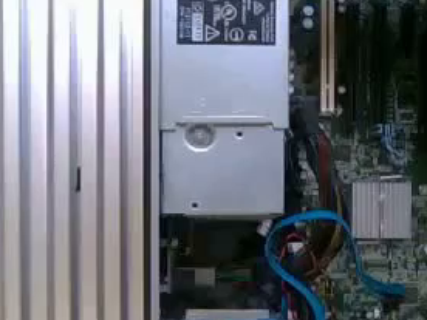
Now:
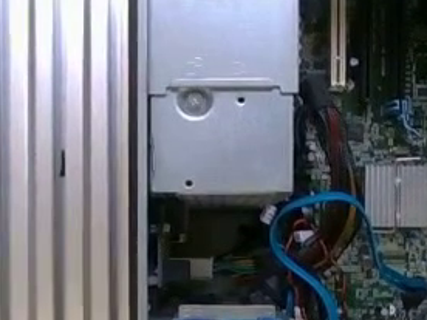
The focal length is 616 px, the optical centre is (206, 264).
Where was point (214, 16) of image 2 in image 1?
[216, 63]
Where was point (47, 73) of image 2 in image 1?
[64, 98]
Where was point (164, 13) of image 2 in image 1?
[174, 59]
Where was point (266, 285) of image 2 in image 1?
[262, 290]
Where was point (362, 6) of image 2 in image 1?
[349, 40]
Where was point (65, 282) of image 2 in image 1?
[80, 287]
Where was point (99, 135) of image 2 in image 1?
[111, 154]
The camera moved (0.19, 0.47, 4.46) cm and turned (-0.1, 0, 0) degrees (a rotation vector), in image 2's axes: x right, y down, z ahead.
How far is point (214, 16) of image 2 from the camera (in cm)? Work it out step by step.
In image 1: (216, 63)
Lens distortion: small
Without the rotation = (216, 63) rotated by (0.1, 0, 0) degrees = (216, 62)
Disparity in y = 62 − 16 = 46 px
Pixels from centre = 62 − 264 = -202 px
Depth = (focal length × move down − pixels from centre × move ahead) / disparity = (616 × 0.47 − (-202) × 4.46) / 46 = (289.52 − (-900.92)) / 46 = 1190.44 / 46 = 25.9 cm
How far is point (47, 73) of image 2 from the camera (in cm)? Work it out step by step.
In image 1: (64, 98)
Lens distortion: small
Without the rotation = (64, 98) rotated by (0.1, 0, 0) degrees = (64, 97)
Disparity in y = 97 − 73 = 24 px
Pixels from centre = 97 − 264 = -167 px
Depth = (focal length × move down − pixels from centre × move ahead) / disparity = (616 × 0.47 − (-167) × 4.46) / 24 = (289.52 − (-744.82)) / 24 = 1034.34 / 24 = 43.1 cm
